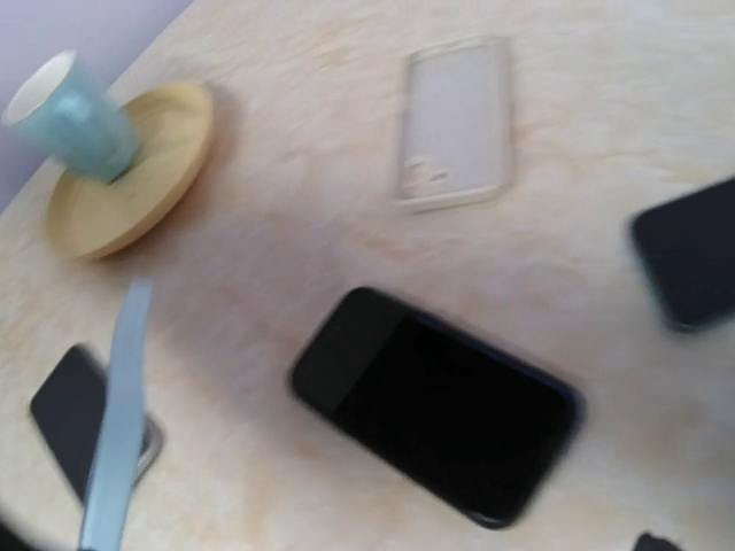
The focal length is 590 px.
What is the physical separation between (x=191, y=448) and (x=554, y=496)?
8.48 inches

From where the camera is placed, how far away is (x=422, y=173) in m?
0.38

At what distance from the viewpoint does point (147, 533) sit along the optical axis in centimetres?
32.6

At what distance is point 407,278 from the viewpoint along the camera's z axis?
0.34 metres

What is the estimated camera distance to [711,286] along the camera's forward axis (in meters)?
0.25

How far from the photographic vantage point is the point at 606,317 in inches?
10.97

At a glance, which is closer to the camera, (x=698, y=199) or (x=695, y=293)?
(x=695, y=293)

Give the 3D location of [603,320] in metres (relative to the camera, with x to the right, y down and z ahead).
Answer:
(0.120, 0.022, 0.279)

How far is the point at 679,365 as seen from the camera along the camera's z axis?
0.25 meters

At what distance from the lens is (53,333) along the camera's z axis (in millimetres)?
469

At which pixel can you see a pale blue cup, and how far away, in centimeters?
[69,115], 46.1 centimeters

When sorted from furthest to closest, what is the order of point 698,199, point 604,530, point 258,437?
1. point 258,437
2. point 698,199
3. point 604,530

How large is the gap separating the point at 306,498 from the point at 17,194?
570 millimetres

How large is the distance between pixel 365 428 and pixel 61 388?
263mm

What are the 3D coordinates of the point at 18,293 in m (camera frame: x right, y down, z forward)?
(-0.339, 0.017, 0.529)

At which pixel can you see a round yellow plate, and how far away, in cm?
(151, 172), 51.6 cm

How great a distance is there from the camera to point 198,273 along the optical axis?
42.3 cm

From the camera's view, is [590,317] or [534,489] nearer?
[534,489]

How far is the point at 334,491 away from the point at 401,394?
0.203 ft

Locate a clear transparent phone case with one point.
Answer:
[454, 121]
